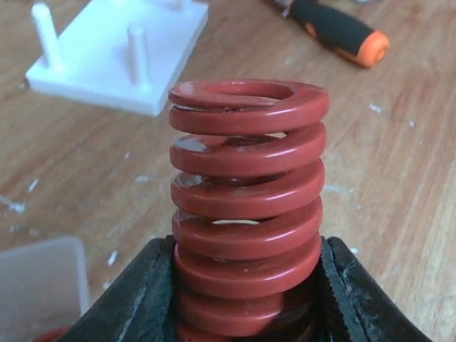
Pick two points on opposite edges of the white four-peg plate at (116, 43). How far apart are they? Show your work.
Physical size ≈ 14.9 cm
Edges: (33, 7), (196, 41)
Apparent size = √((196 - 33)² + (41 - 7)²) = 167 px
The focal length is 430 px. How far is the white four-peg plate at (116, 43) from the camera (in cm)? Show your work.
Distance = focal length × physical size / apparent size = 430 × 14.9 / 167 = 38.4 cm
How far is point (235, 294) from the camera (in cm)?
6.8
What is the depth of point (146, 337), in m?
0.064
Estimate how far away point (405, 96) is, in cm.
40.0
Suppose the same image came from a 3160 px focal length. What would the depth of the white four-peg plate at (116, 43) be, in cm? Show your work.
Distance = focal length × physical size / apparent size = 3160 × 14.9 / 167 = 281.9 cm
